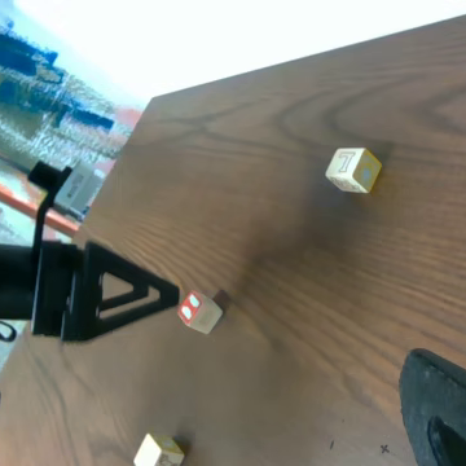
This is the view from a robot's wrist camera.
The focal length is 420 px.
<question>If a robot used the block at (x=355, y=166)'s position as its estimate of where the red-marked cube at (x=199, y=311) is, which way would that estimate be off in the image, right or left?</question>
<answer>right</answer>
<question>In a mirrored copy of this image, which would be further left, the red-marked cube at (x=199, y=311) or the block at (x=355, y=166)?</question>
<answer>the block</answer>
